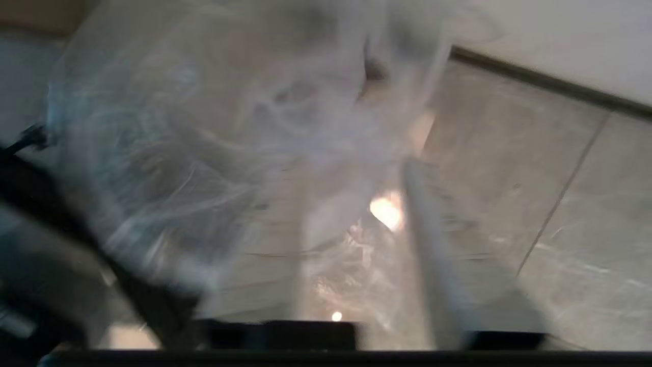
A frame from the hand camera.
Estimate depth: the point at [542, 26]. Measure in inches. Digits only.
16.6
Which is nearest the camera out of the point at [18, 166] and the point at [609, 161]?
point at [18, 166]
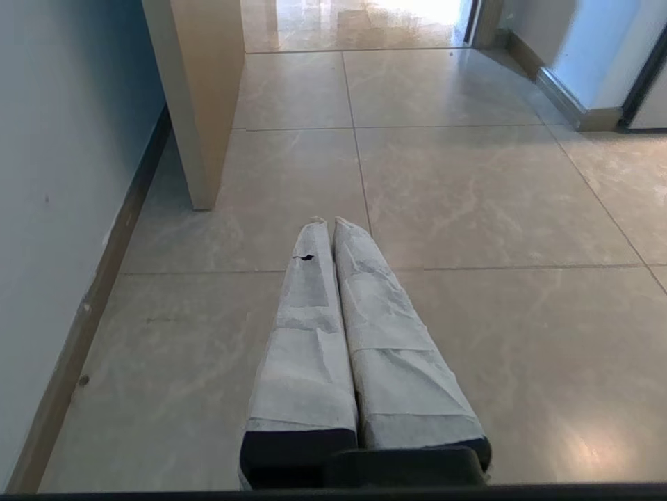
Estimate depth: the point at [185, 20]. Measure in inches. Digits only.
34.6
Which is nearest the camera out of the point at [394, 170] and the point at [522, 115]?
point at [394, 170]
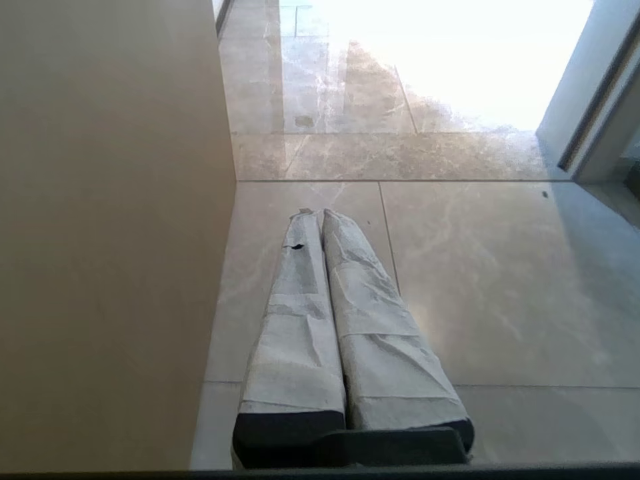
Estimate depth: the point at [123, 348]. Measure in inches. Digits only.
16.8
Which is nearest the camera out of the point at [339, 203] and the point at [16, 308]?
point at [16, 308]
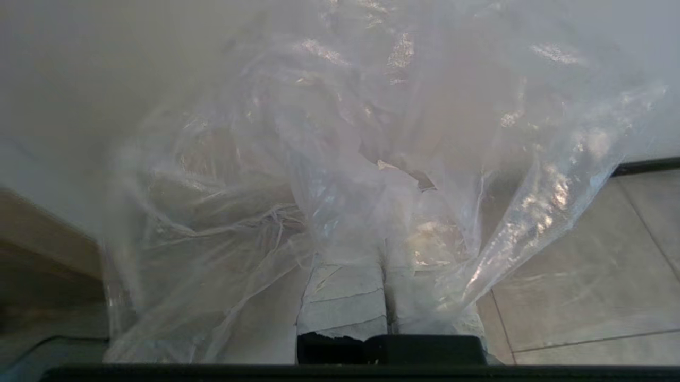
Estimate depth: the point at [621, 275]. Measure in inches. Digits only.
28.2
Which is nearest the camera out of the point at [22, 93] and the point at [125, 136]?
point at [22, 93]
